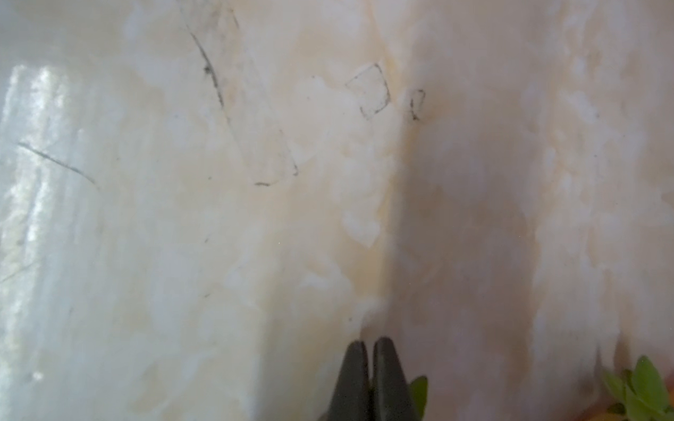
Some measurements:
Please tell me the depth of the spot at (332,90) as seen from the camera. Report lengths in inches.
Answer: Roughly 3.9 in
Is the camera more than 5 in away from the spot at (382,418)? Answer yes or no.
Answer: No
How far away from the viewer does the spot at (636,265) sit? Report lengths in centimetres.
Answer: Roughly 13.3 cm
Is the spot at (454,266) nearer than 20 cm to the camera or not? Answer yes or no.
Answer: Yes
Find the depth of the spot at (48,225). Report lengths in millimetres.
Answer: Roughly 90 mm
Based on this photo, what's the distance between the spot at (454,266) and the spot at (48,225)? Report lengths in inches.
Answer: Roughly 4.2 in
